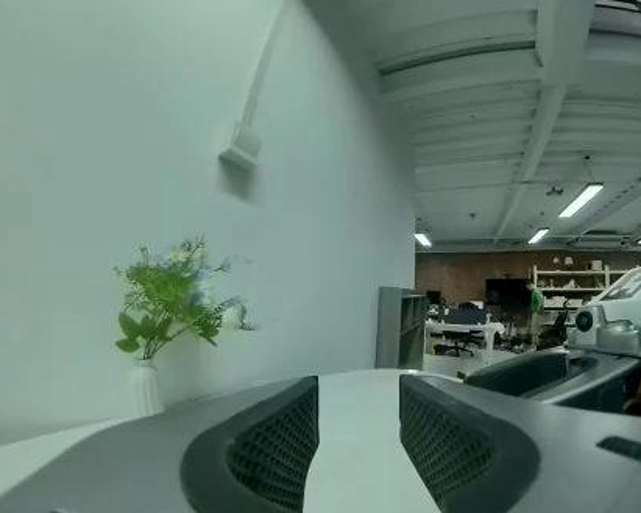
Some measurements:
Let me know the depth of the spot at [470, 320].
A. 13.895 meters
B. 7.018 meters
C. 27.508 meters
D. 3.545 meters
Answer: D
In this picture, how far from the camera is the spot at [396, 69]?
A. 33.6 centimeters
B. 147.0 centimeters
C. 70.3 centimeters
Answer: B
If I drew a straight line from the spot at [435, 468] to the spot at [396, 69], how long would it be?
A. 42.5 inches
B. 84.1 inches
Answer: B
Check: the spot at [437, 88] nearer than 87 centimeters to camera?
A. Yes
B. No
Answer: B
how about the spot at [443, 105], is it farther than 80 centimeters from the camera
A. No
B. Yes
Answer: B
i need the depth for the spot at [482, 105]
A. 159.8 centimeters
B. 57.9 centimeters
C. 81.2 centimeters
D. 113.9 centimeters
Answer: A
